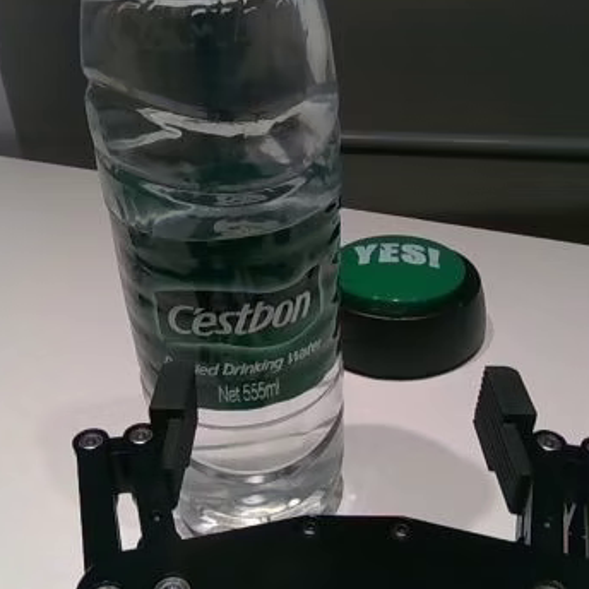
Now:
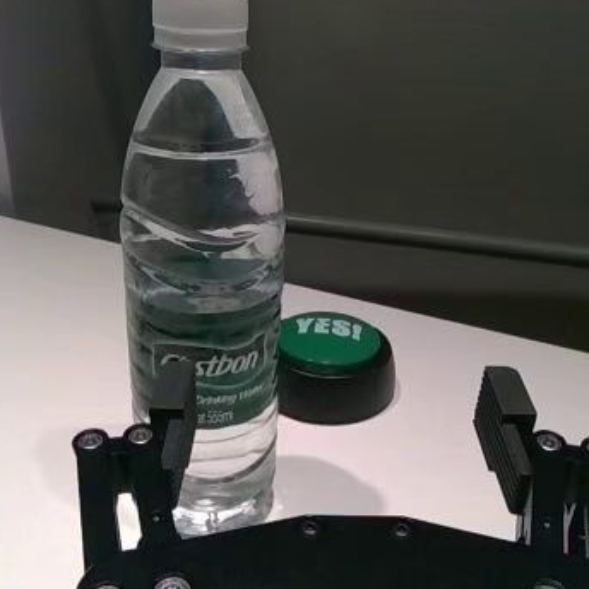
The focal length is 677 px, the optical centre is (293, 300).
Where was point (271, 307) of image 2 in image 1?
[324, 225]
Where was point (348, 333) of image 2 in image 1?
[423, 259]
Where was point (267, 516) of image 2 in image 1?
[336, 508]
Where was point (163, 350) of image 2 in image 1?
[169, 299]
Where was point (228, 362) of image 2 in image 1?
[267, 311]
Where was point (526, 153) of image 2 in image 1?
out of view
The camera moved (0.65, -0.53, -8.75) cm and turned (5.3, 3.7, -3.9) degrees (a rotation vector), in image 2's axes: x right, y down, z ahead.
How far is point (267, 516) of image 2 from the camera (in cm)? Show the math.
Match in image 1: (336, 508)
Lens distortion: small
Without the rotation = (336, 508) rotated by (-5.3, -3.7, 3.9) degrees = (276, 579)
Shift in y = 579 - 516 = 63 px
Pixels from centre = 579 - 300 = 279 px
Depth = (focal length * move down - pixels from centre * move ahead) / shift = (677 * (-0.53) - 279 * (-8.75)) / 63 = (-358.81 - (-2441.25)) / 63 = 2082.44 / 63 = 33.1 cm
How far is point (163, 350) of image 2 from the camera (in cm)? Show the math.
Match in image 1: (169, 299)
Lens distortion: small
Without the rotation = (169, 299) rotated by (-5.3, -3.7, 3.9) degrees = (121, 352)
Shift in x = 121 - 163 = -42 px
Pixels from centre = 121 - 293 = -172 px
Depth = (focal length * move right - pixels from centre * move ahead) / shift = (677 * 0.65 - (-172) * (-8.75)) / (-42) = (440.05 - 1505) / (-42) = -1064.95 / (-42) = 25.4 cm
